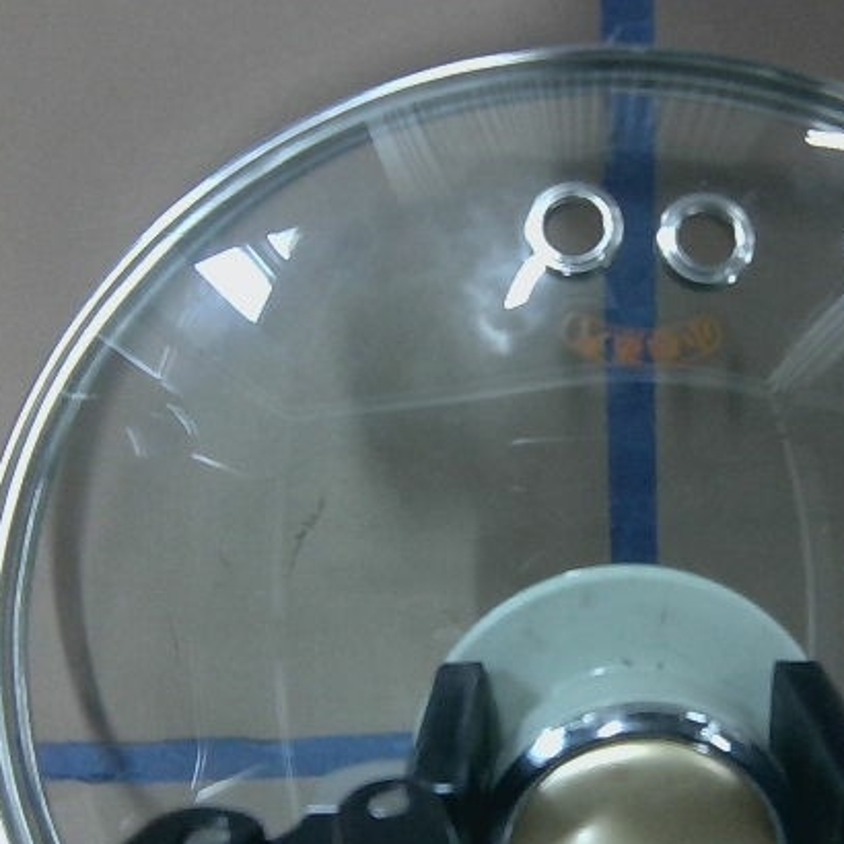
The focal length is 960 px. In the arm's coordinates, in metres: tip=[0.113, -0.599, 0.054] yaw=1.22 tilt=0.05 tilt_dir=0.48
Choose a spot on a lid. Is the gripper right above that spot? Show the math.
Lid: pixel (530, 318)
Where the gripper would land: (631, 722)
Error right in the image ≈ -0.016 m
Error up in the image ≈ 0.062 m
Image right, in the arm's axes = (cos(yaw), sin(yaw)) = (cos(1.22), sin(1.22)) = (0.344, 0.939)
Image up, in the arm's axes = (-sin(yaw), cos(yaw)) = (-0.939, 0.344)
Move = error right × image right + error up × image up = -0.016 × (0.344, 0.939) + 0.062 × (-0.939, 0.344) = (-0.064, 0.006) m
Goal = tip + move = (0.113, -0.599) + (-0.064, 0.006) = (0.049, -0.593) m
Length of the move = √((-0.064)² + 0.006²) = 0.064 m
Lined up (within 0.02 m)? 0.064 ≥ 0.02, so no
